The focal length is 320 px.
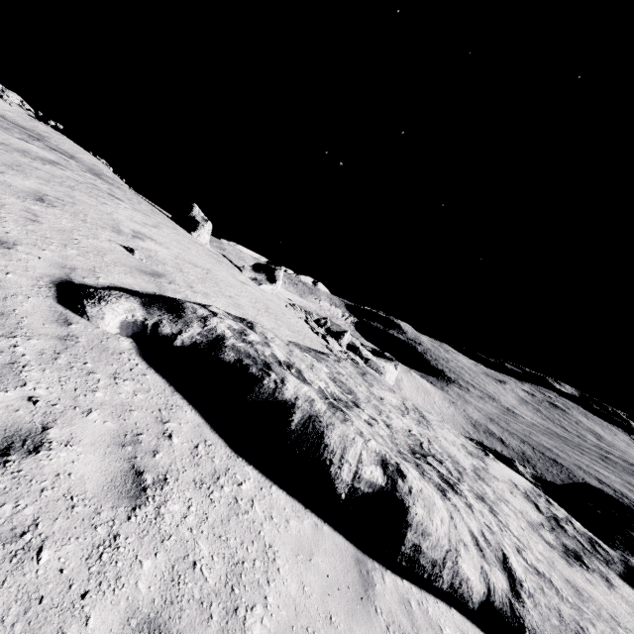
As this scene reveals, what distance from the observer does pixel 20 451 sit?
2760 mm

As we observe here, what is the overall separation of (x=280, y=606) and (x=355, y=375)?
998 cm

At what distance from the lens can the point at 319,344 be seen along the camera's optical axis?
2028 cm

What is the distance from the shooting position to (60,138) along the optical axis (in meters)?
35.9

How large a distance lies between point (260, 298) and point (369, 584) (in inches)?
615

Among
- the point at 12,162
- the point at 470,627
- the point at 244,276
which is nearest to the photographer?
the point at 470,627

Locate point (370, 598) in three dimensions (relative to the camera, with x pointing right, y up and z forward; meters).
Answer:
(0.66, -3.47, 3.90)

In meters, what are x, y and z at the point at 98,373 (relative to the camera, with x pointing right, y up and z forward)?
(-2.86, -0.75, 4.15)

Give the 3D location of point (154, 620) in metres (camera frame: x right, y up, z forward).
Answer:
(-1.21, -2.26, 2.36)

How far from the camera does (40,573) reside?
2.19 m

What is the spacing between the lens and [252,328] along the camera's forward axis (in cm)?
798

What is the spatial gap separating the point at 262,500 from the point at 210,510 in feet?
2.71

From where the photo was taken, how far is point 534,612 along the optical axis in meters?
5.29

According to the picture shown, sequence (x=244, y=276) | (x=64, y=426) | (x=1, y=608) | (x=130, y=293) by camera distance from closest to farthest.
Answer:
(x=1, y=608)
(x=64, y=426)
(x=130, y=293)
(x=244, y=276)

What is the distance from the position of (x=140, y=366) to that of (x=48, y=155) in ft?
45.7

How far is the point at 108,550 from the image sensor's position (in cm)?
256

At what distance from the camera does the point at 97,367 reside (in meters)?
4.25

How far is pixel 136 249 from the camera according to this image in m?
9.15

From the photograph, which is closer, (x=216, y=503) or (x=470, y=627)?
(x=216, y=503)

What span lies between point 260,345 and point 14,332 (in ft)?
12.8

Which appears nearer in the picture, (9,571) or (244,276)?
(9,571)

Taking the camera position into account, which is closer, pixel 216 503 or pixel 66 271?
pixel 216 503

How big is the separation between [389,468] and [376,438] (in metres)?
1.49
